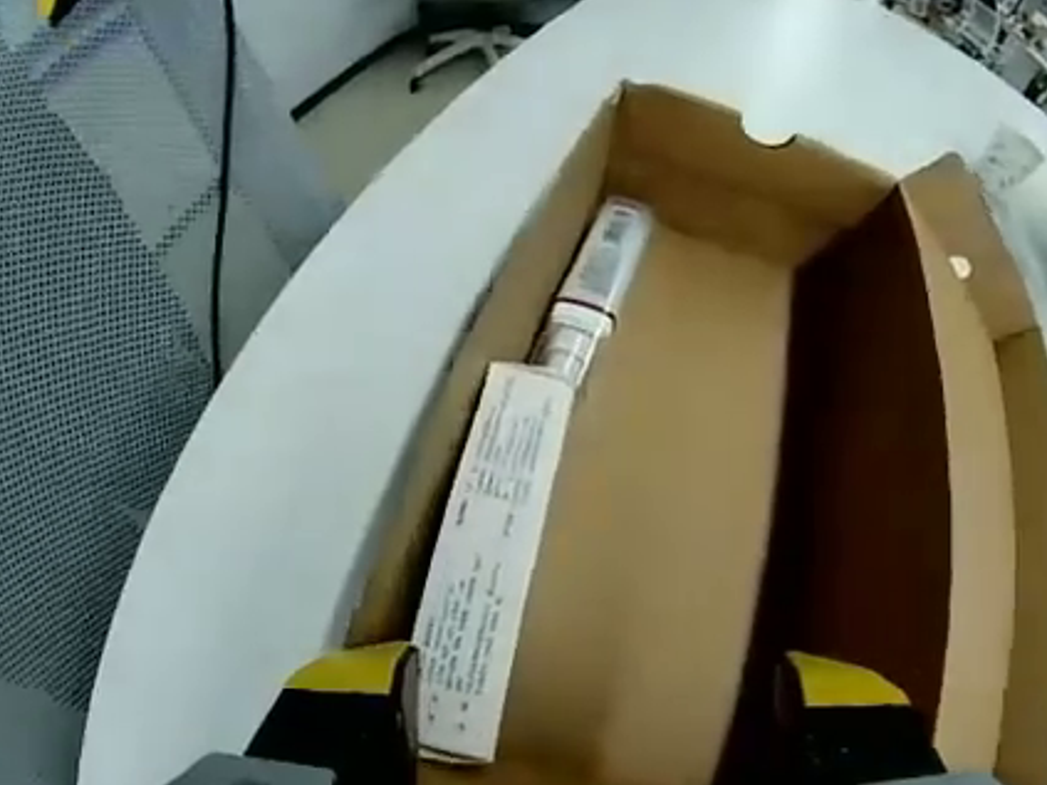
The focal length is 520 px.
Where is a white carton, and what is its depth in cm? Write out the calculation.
Location: (486, 546)
Edge pixels: (434, 551), (531, 573)
Size in pixels = sqrt((531 - 434)**2 + (573 - 551)**2) = 99 px
Real size ~ 2.7 cm
Distance from the camera = focal length * real size / size in pixels = 520 * 2.7 / 99 = 14.2 cm
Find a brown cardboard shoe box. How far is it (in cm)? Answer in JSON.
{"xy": [815, 456], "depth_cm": 22.6}
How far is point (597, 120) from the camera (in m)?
0.200
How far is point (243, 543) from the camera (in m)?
0.178
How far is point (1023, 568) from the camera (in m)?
0.206
